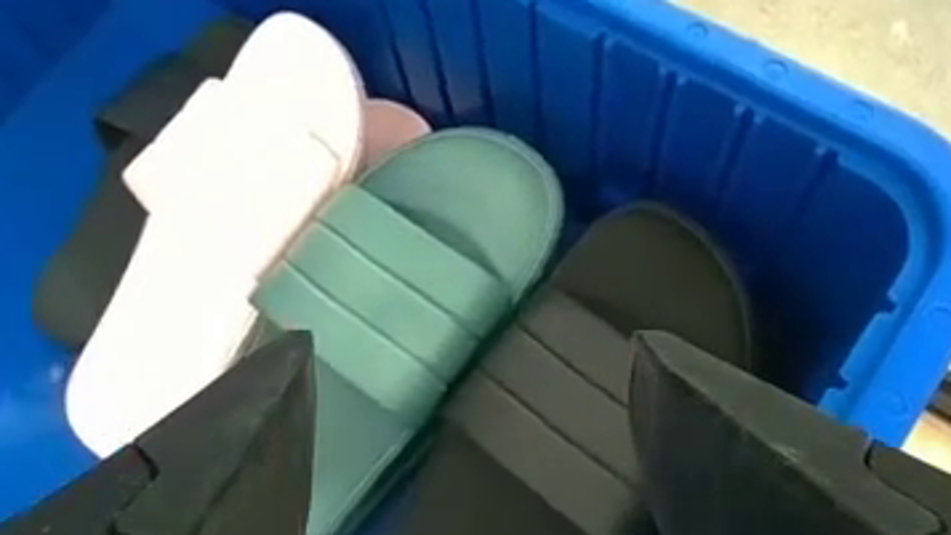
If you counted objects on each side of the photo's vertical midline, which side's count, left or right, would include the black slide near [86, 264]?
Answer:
left
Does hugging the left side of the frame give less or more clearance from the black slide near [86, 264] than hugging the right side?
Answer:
less
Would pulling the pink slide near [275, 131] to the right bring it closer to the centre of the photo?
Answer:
yes
